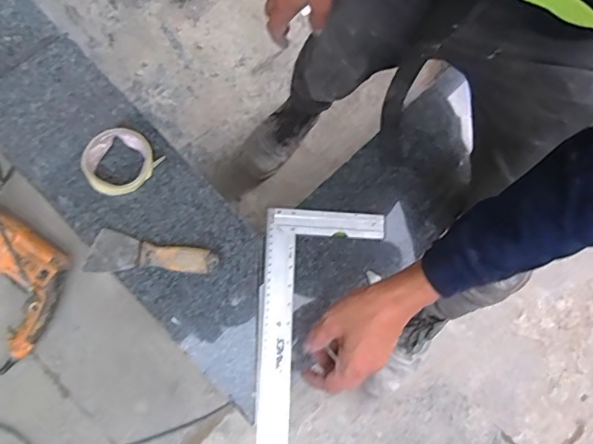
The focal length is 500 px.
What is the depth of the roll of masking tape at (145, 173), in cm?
67.1
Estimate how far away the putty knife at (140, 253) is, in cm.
66.2
